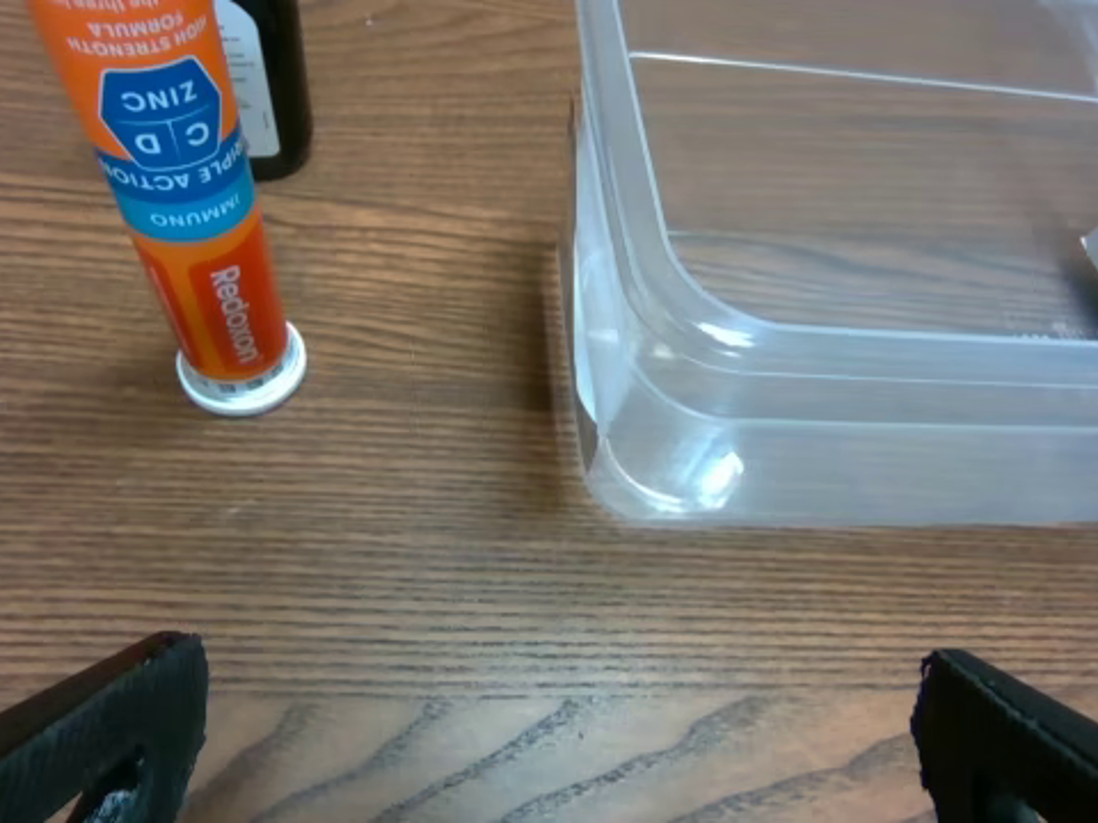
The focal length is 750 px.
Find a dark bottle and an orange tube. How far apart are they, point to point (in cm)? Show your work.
Dark bottle: at (277, 106), depth ≈ 22.9 cm
Orange tube: at (136, 53), depth ≈ 11.8 cm
Gap across the image ≈ 4.2 cm
Depth gap = 22.9 - 11.8 = 11.1 cm
Distance = √(gap across the image² + depth gap²) = √(4.2² + 11.1²) = 11.9 cm
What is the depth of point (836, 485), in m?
0.190
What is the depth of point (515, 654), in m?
0.185
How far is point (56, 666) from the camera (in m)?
0.166
